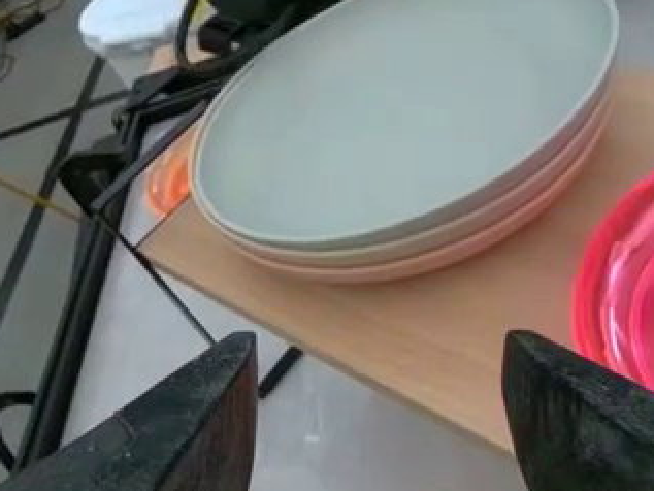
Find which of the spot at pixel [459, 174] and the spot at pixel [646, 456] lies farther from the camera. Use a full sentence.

Of the spot at pixel [459, 174] and the spot at pixel [646, 456], the one sitting further away is the spot at pixel [459, 174].

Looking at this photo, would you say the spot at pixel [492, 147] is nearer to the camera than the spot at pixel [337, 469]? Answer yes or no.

Yes

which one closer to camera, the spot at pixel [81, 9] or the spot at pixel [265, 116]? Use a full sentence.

Between the spot at pixel [81, 9] and the spot at pixel [265, 116], the one more in the foreground is the spot at pixel [265, 116].

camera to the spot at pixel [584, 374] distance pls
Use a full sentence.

The camera is separated from the spot at pixel [584, 374] by 8.6 centimeters.

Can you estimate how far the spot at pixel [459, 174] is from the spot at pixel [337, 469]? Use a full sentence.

The vector from the spot at pixel [337, 469] to the spot at pixel [459, 174] has a length of 19.9 centimeters.

